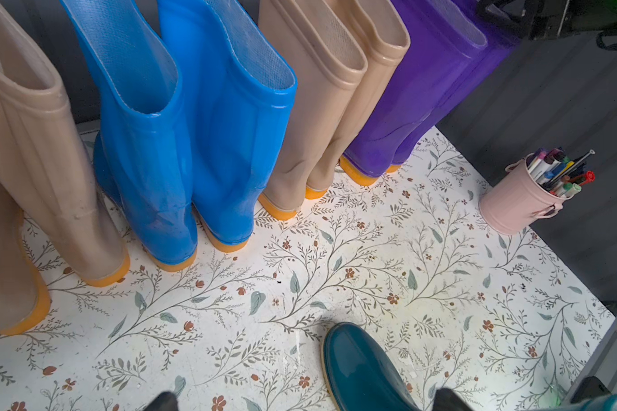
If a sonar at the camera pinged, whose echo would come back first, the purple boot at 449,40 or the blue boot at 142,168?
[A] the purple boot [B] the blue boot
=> B
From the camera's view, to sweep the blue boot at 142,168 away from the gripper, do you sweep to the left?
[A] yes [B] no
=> A
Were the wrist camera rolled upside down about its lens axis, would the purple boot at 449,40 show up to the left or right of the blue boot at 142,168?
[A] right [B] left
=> B
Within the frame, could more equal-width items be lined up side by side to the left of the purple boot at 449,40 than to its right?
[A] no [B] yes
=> B
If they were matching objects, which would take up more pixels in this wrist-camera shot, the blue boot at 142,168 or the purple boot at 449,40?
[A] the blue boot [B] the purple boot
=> A
